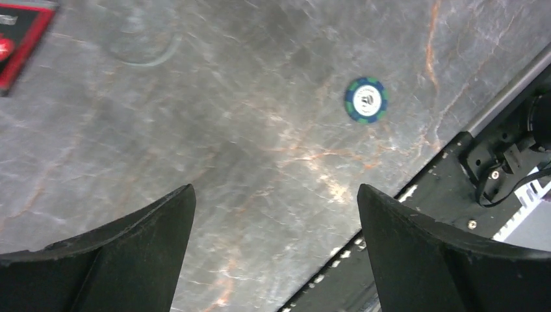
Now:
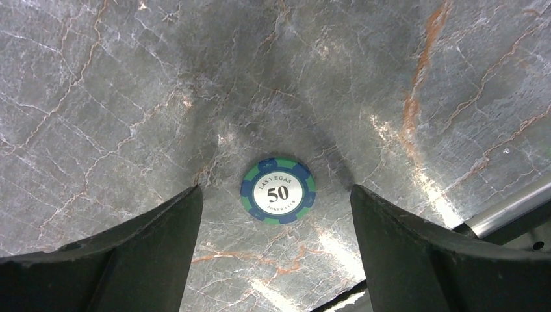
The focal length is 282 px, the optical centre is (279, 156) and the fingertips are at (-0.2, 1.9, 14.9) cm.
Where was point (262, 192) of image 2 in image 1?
[359, 99]
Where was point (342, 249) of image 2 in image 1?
[402, 147]
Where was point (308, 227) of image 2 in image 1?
[382, 128]
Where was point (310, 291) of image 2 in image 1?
[383, 185]
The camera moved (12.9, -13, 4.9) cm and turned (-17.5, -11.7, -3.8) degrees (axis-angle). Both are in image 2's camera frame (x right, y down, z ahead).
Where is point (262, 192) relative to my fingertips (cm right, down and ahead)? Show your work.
Match in image 1: (359, 99)
Lens distortion: small
Corrected for the turn = (359, 99) rotated by (17.5, 11.7, 3.8) degrees = (449, -2)
Disparity in y = -2 - 192 = -194 px
Pixels from centre = -2 - 156 = -158 px
Depth = (focal length · move down - pixels from centre · move ahead) / disparity = (282 · (-13) - (-158) · 4.9) / (-194) = (-3666 - (-774.2)) / (-194) = -2891.8 / (-194) = 14.9 cm
Right of the camera = (x - centre x) · depth / focal length = (262 - 279) · 14.9 / 282 = -0.9 cm
Down from the camera = (y - centre y) · depth / focal length = (192 - 156) · 14.9 / 282 = 1.9 cm
From the fingertips = (right, down, depth) - fingertips = (-0.9, 1.9, 14.9) - (-0.2, 1.9, 14.9) = (-0.7, 0.0, 0.0) cm
Would closing now pinch that exact spot? yes
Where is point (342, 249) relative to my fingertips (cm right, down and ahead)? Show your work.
Match in image 1: (402, 147)
Lens distortion: small
Corrected for the turn = (402, 147) rotated by (17.5, 11.7, 3.8) degrees = (493, 62)
Disparity in y = 62 - 249 = -187 px
Pixels from centre = 62 - 156 = -94 px
Depth = (focal length · move down - pixels from centre · move ahead) / disparity = (282 · (-13) - (-94) · 4.9) / (-187) = (-3666 - (-460.6)) / (-187) = -3205.4 / (-187) = 17.1 cm
Right of the camera = (x - centre x) · depth / focal length = (342 - 279) · 17.1 / 282 = 3.8 cm
Down from the camera = (y - centre y) · depth / focal length = (249 - 156) · 17.1 / 282 = 5.6 cm
From the fingertips = (right, down, depth) - fingertips = (3.8, 5.6, 17.1) - (-0.2, 1.9, 14.9) = (4.0, 3.7, 2.2) cm
Would closing now pinch that exact spot? no
